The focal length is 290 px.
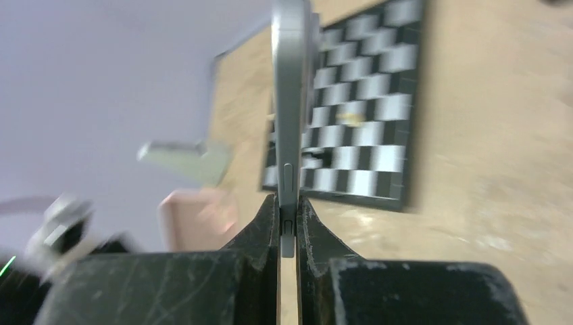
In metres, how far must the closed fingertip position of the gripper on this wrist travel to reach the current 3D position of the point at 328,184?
0.321

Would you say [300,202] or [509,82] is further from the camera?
[509,82]

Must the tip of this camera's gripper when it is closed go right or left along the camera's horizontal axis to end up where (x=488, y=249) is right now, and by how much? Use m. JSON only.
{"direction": "right", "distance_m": 0.209}

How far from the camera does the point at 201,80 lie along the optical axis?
0.947 metres

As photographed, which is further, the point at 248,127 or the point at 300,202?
the point at 248,127

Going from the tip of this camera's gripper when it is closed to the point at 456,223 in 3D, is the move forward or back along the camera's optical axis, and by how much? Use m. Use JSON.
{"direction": "forward", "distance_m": 0.186}

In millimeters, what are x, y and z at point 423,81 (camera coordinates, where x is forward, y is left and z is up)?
(393, -177, 114)

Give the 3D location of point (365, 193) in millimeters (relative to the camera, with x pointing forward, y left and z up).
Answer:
(409, -102, -37)

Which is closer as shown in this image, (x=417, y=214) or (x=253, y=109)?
(x=417, y=214)

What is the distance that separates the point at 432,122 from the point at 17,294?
515 millimetres

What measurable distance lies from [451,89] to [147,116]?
770 mm

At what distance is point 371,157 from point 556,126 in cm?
19.7

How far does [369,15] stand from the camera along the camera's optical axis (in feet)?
1.499

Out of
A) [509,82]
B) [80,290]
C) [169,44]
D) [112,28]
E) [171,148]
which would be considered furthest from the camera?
[169,44]

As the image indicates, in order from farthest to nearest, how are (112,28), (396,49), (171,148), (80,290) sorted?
(112,28) → (171,148) → (396,49) → (80,290)

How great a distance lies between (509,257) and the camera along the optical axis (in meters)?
0.293

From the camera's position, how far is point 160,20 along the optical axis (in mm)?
793

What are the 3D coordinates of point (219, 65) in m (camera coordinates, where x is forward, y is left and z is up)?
(0.908, 0.224, 0.313)

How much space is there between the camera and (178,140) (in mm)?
885

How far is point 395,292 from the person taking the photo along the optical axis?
0.103ft

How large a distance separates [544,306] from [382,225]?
0.593 ft

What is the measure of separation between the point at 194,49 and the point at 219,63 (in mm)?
98

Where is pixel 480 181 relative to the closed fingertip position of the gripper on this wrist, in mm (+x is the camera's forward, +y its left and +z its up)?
(175, -211, 9)

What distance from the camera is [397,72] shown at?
40.2 centimetres

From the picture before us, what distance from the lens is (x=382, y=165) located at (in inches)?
15.59

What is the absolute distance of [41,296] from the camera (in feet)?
1.082

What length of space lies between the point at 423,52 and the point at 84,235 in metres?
0.489
